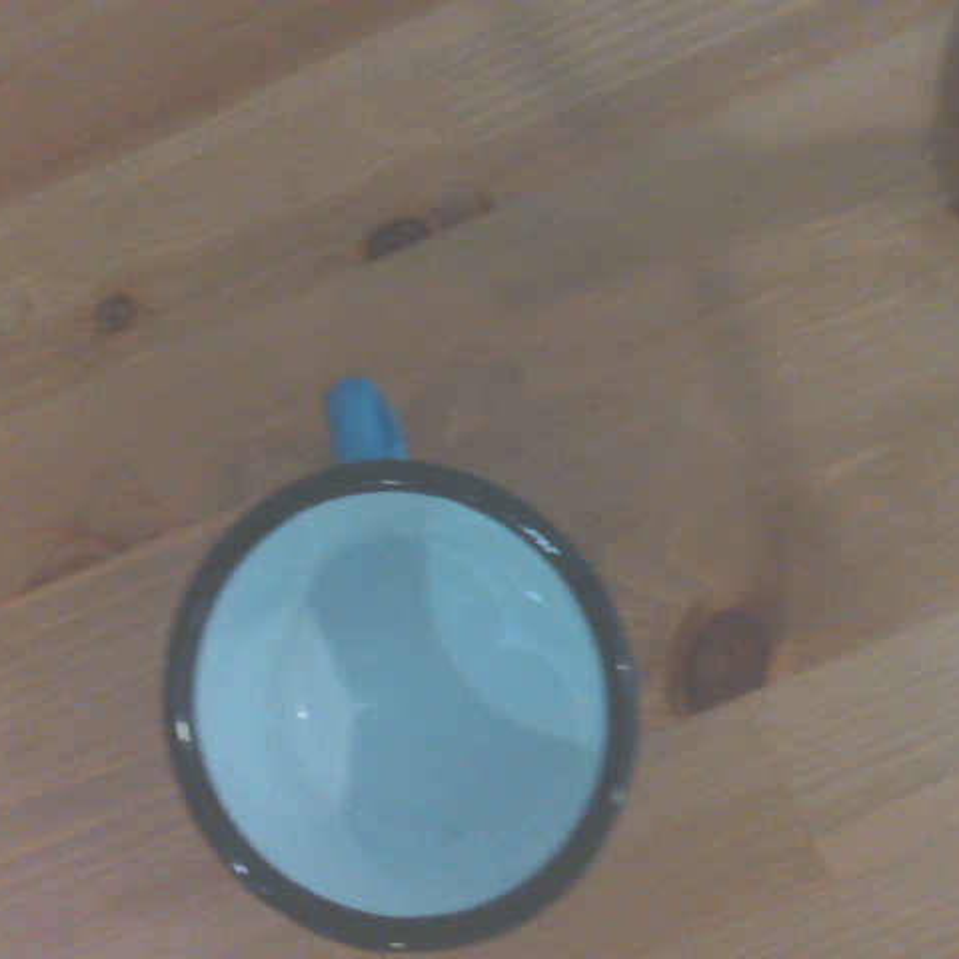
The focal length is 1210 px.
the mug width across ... 92 mm
